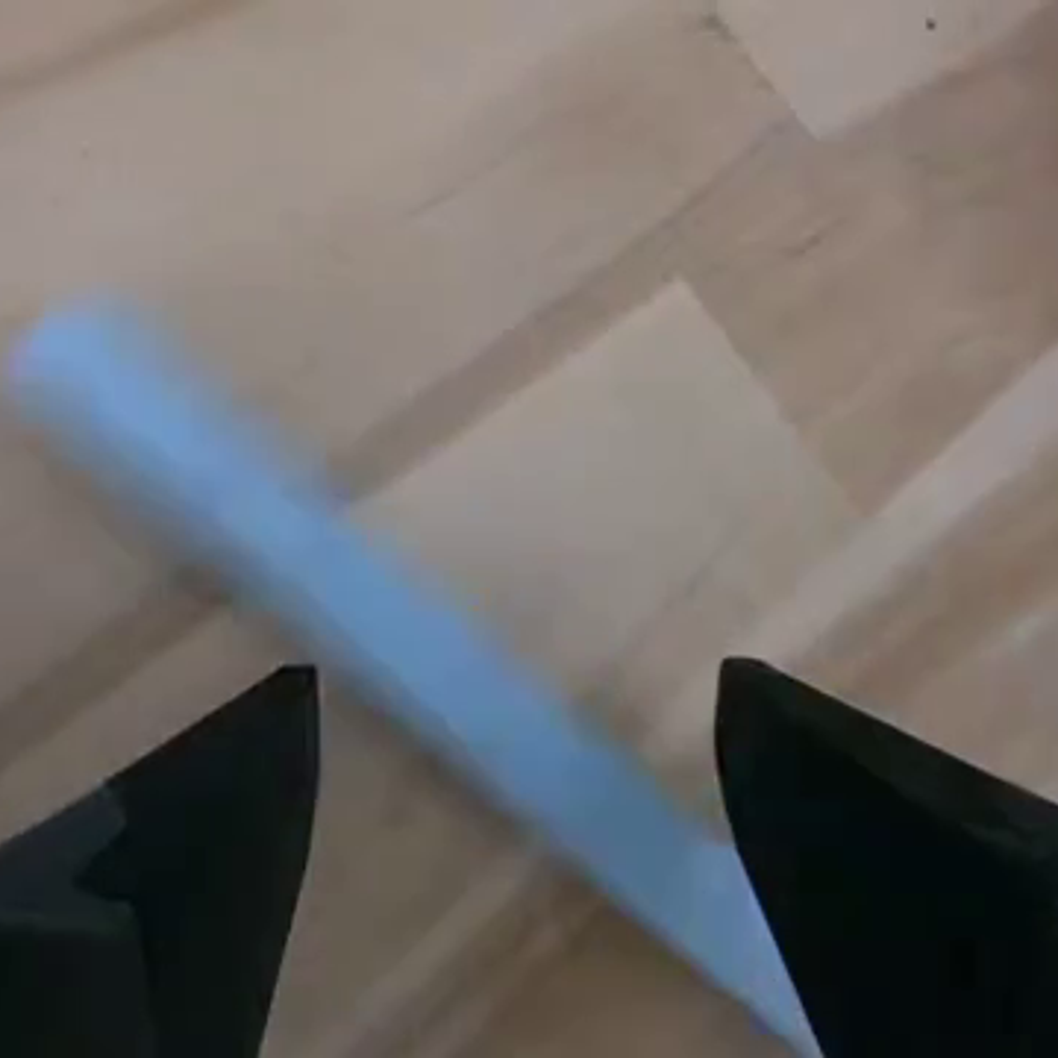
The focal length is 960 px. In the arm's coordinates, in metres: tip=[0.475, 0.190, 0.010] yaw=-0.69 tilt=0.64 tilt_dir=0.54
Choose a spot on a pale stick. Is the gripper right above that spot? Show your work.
Pale stick: pixel (365, 630)
Spot straight below the gripper: (496, 702)
Gap right in the image ≈ -0.016 m
Gap up in the image ≈ 0.009 m
Image right, in the arm's axes = (cos(yaw), sin(yaw)) = (cos(-0.69), sin(-0.69)) = (0.771, -0.637)
Image up, in the arm's axes = (-sin(yaw), cos(yaw)) = (0.637, 0.771)
Move = gap right * image right + gap up * image up = -0.016 * (0.771, -0.637) + 0.009 * (0.637, 0.771) = (-0.007, 0.017) m
Goal = tip + move = (0.475, 0.190) + (-0.007, 0.017) = (0.468, 0.207) m
Distance to move = sqrt((-0.007)^2 + 0.017^2) = 0.018 m
Lined up (within 0.02 m)? 0.018 < 0.02, so yes
